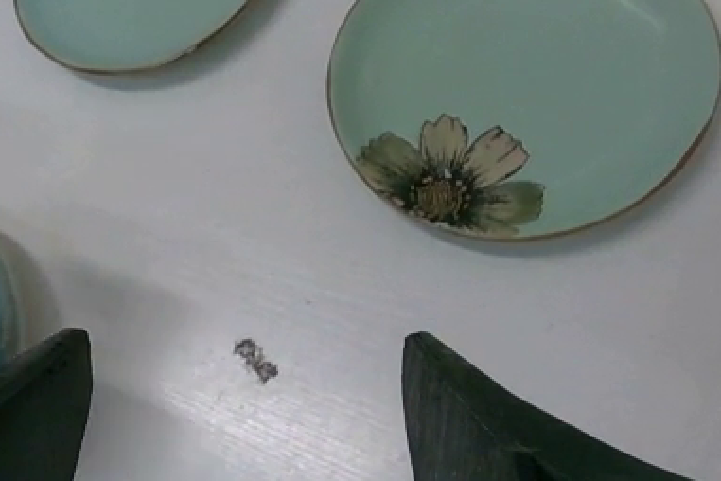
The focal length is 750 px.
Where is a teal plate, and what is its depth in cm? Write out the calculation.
Pixel: (527, 72)
Endpoints: (333, 124), (715, 29)
Apparent size = √((715 - 333)² + (124 - 29)²) = 394 px
Actual size ≈ 19.7 cm
Depth = focal length · actual size / apparent size = 750 · 19.7 / 394 = 37.5 cm
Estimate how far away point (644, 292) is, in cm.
35.8
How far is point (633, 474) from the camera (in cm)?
7.9
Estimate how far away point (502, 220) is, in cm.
37.4
